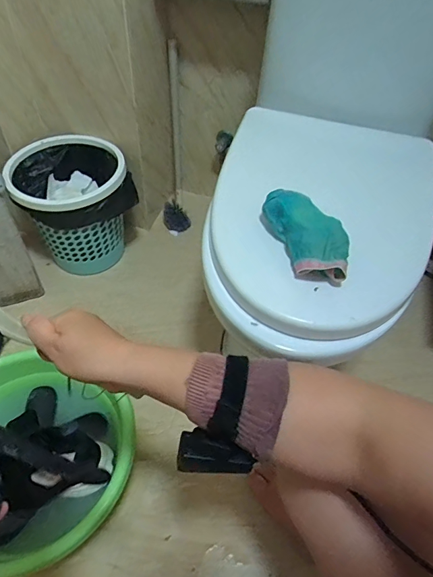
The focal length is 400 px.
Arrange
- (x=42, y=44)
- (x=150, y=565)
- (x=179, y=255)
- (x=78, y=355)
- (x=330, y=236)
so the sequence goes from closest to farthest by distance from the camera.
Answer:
(x=78, y=355)
(x=330, y=236)
(x=150, y=565)
(x=42, y=44)
(x=179, y=255)

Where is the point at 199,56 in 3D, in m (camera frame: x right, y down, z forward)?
(-0.041, -0.570, 0.990)

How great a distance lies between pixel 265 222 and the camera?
0.588 metres

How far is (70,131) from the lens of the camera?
0.991m

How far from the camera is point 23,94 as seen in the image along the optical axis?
93.3 centimetres

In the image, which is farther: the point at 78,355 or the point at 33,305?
the point at 33,305

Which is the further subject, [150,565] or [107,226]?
[107,226]

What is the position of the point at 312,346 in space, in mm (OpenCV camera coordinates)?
(124, 75, 520)

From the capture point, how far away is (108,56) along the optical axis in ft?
2.754

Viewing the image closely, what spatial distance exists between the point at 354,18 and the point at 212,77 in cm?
38.6

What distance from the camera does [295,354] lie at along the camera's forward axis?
52.1 cm

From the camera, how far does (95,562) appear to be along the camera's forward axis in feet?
2.229

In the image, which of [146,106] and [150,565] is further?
[146,106]

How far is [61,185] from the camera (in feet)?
3.308

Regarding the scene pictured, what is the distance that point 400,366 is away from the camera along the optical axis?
3.013 feet

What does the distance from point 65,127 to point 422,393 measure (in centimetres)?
105.3

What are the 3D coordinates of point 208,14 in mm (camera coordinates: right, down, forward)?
(-19, -611, 896)

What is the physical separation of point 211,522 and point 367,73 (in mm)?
911

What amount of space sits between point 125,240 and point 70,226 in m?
0.209

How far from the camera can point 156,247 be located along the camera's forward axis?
1.151 metres

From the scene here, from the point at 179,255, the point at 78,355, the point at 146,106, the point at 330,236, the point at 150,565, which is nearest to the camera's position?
the point at 78,355

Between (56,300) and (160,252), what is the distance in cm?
30.8

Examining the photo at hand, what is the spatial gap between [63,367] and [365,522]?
30.9 cm
